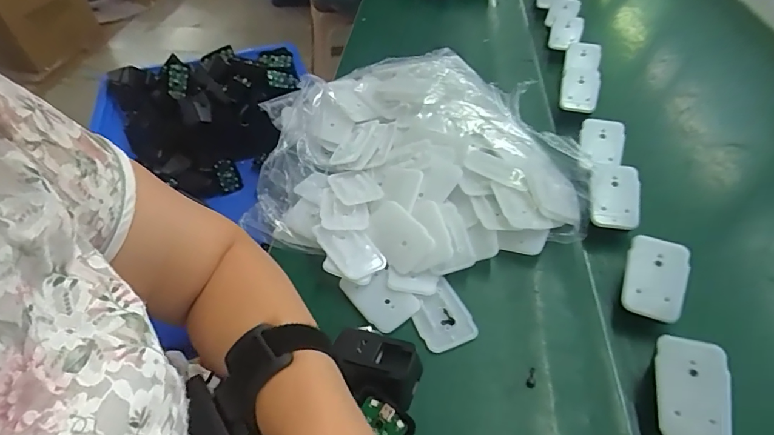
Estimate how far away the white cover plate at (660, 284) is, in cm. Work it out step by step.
Edge pixels: (663, 240), (647, 317)
Real size ≈ 6.4 cm
Size in the image = √((663 − 647)² + (317 − 240)²) = 79 px
Focal length ≈ 450 px
Distance from the camera = focal length × real size ÷ size in the image = 450 × 6.4 ÷ 79 = 36.5 cm
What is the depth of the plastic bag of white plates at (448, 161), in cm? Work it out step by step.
Edge pixels: (241, 224), (587, 158)
Real size ≈ 37.6 cm
Size in the image = √((587 − 241)² + (224 − 158)²) = 352 px
Distance from the camera = focal length × real size ÷ size in the image = 450 × 37.6 ÷ 352 = 48.1 cm
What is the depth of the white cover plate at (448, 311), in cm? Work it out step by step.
Edge pixels: (438, 277), (476, 336)
Real size ≈ 5.8 cm
Size in the image = √((476 − 438)² + (336 − 277)²) = 70 px
Distance from the camera = focal length × real size ÷ size in the image = 450 × 5.8 ÷ 70 = 37.3 cm
